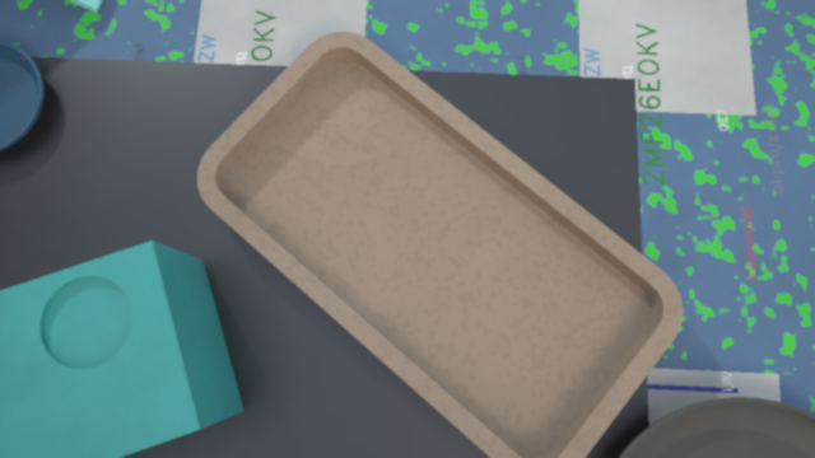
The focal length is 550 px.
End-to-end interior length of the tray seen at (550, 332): 20.6cm
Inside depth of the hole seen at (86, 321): 0.3cm
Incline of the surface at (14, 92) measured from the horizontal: 0°
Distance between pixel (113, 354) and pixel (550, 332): 18.9cm
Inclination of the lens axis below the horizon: 79°
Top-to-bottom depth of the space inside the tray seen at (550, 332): 1.3cm
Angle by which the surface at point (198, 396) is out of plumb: 1°
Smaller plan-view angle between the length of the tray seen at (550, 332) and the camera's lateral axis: 41°
